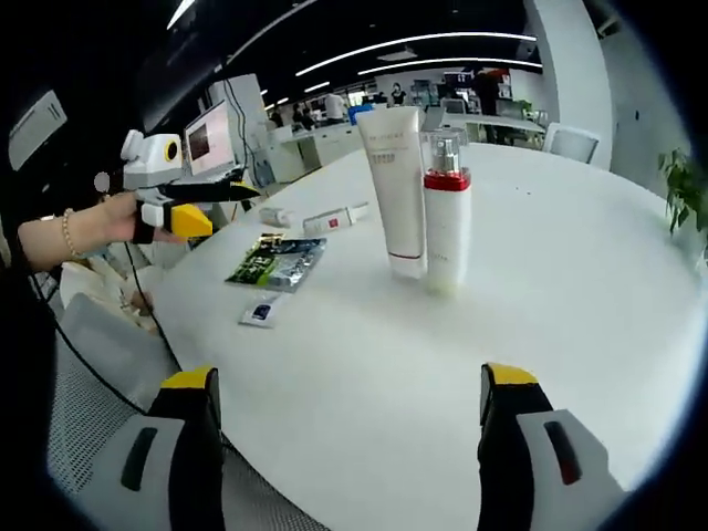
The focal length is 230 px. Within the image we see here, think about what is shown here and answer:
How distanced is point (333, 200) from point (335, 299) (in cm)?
32.4

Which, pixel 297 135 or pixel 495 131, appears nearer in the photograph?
pixel 495 131

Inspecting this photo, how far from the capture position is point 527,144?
218.8 cm

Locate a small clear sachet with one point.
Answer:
(261, 314)

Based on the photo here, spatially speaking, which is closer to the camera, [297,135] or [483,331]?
[483,331]

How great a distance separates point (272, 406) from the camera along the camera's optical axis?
0.18m

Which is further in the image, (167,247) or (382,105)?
(382,105)

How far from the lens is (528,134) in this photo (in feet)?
6.83

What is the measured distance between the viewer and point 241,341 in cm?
25.3

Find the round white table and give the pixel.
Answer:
(575, 288)

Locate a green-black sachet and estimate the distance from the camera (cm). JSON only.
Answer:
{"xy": [278, 262], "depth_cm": 36.5}

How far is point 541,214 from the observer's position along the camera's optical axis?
31.3cm

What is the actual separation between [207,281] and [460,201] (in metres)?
0.43

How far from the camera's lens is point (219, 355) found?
23.9cm

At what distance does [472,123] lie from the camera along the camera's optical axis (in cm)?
179.4

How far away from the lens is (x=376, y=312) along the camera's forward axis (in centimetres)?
24.7

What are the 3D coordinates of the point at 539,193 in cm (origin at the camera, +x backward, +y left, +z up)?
(-37.4, -42.4, 16.4)

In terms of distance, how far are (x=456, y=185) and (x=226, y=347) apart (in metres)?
0.30

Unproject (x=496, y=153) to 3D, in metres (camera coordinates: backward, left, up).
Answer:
(-0.650, -0.531, 0.409)

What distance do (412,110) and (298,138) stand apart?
351.1 cm

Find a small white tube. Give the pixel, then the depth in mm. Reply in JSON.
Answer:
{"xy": [332, 219], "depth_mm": 404}
